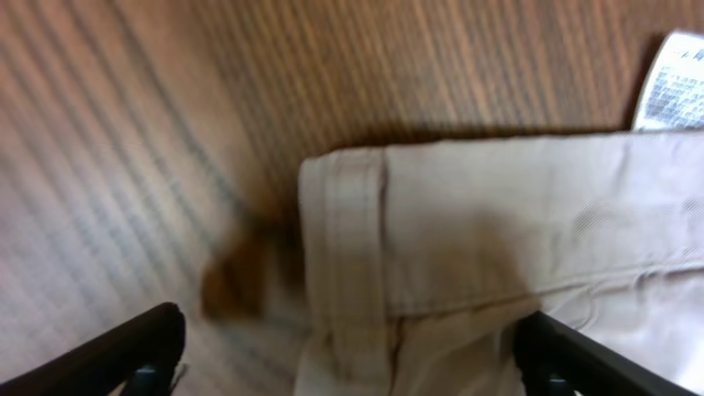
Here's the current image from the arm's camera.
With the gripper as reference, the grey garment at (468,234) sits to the right.
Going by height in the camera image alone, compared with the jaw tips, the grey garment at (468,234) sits higher.
